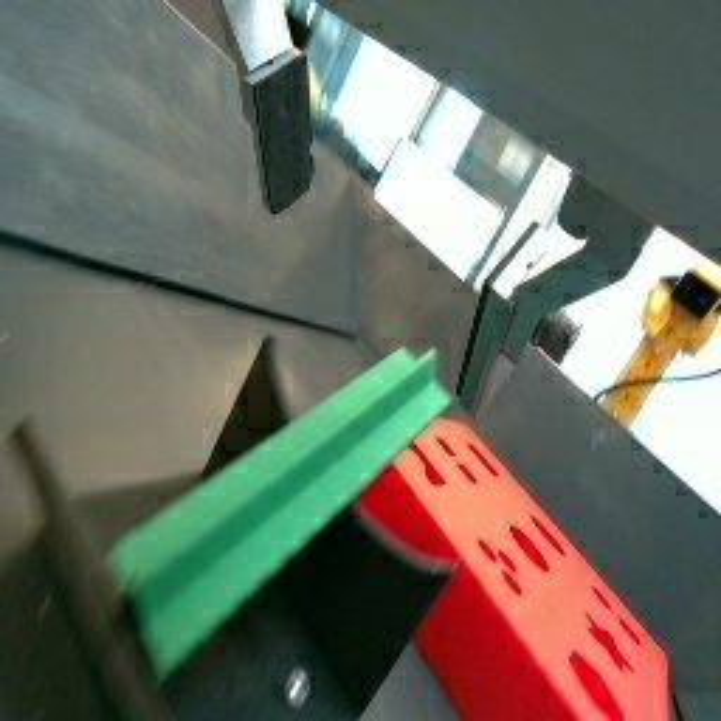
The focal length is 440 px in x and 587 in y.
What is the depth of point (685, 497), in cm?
49.0
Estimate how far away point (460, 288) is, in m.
0.629
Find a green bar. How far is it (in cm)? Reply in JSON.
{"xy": [192, 564], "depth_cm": 13.3}
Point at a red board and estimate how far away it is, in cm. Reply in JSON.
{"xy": [525, 626], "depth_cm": 23.6}
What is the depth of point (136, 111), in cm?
36.3
